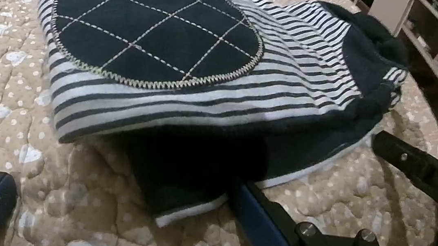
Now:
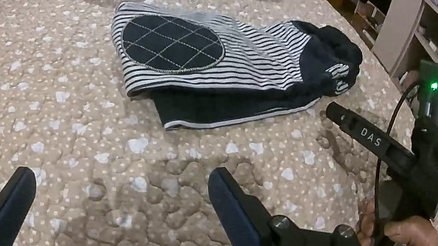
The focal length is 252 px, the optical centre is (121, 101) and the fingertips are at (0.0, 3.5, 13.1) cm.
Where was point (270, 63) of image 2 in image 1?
[316, 62]
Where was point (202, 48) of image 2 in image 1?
[223, 32]
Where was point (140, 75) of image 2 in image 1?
[87, 99]
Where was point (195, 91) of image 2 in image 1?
[219, 136]
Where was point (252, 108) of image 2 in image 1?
[312, 150]
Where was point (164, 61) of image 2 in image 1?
[146, 61]
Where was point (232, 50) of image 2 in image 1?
[270, 39]
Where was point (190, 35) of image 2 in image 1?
[195, 7]
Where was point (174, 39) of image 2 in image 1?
[165, 12]
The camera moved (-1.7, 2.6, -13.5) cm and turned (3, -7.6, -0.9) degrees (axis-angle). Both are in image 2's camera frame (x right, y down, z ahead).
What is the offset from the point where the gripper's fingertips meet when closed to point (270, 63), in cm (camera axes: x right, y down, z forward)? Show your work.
Match in image 1: (316, 62)
Lens distortion: too large to triangulate
Depth ~ 25.4 cm
Right of the camera ~ 17.3 cm
Down from the camera ~ -4.4 cm
From the fingertips = (right, down, depth) - fingertips = (17.3, -4.4, 25.4) - (0.0, 3.5, 13.1) = (17.3, -7.9, 12.3) cm
Would the fingertips close on that exact spot? no
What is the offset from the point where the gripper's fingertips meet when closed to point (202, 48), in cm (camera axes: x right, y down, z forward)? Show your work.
Match in image 1: (223, 32)
Lens distortion: large, but it has little effect on this depth
Without the rotation = (223, 32) rotated by (-3, 7.6, 0.9) degrees = (264, 44)
Parallax in x = 264 - 202 = 62 px
Pixels from centre = 264 - 121 = 143 px
Depth = (focal length * move right - pixels from centre * move ahead) / parallax = (252 * (-1.7) - 143 * (-13.5)) / 62 = (-428.4 - (-1930.5)) / 62 = 1502.1 / 62 = 24.2 cm
Right of the camera ~ 8.2 cm
Down from the camera ~ -5.4 cm
From the fingertips = (right, down, depth) - fingertips = (8.2, -5.4, 24.2) - (0.0, 3.5, 13.1) = (8.2, -8.9, 11.1) cm
Would the fingertips close on that exact spot? no
